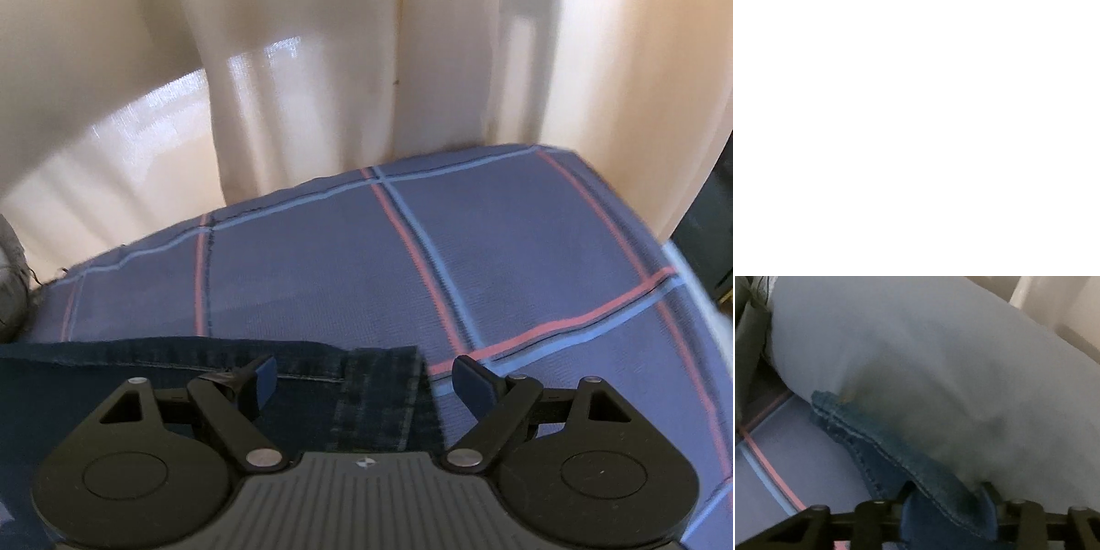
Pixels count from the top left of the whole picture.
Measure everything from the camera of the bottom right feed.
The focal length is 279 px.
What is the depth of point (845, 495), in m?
0.231
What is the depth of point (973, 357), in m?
0.145
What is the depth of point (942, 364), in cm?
15.0
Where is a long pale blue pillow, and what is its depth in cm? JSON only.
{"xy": [942, 363], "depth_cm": 15.0}
